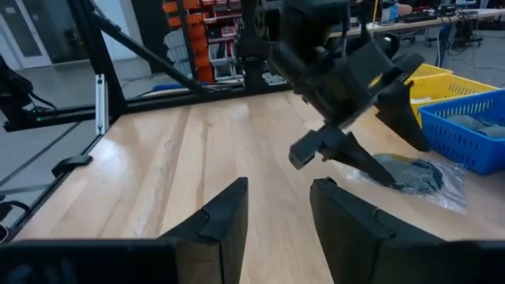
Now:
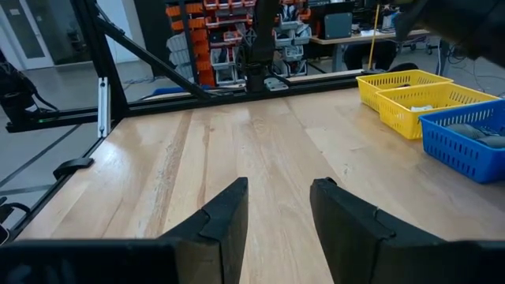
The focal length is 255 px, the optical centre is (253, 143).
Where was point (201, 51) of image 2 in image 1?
[199, 47]
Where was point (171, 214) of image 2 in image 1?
[170, 209]
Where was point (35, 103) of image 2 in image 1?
[32, 102]
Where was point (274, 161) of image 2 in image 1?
[273, 155]
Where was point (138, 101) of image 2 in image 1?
[136, 97]
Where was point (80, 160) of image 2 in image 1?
[78, 158]
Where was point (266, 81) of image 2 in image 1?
[264, 76]
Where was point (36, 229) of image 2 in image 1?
[35, 227]
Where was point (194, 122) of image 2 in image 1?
[192, 118]
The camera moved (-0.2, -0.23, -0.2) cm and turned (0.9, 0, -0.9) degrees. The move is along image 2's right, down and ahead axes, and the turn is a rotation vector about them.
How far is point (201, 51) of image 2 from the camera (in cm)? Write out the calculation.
Same point in image 1: (199, 47)
Lens distortion: small
Corrected for the turn = (199, 47) rotated by (-0.9, 0, 0.9) degrees = (201, 51)
Parallax in x = 201 - 201 = 0 px, too small to triangulate
Depth ≈ 250.6 cm
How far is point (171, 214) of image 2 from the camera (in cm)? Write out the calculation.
Same point in image 1: (170, 209)
Lens distortion: small
Corrected for the turn = (170, 209) rotated by (-0.9, 0, 0.9) degrees = (169, 212)
Parallax in x = 169 - 171 = -2 px, too small to triangulate
Depth ≈ 32.7 cm
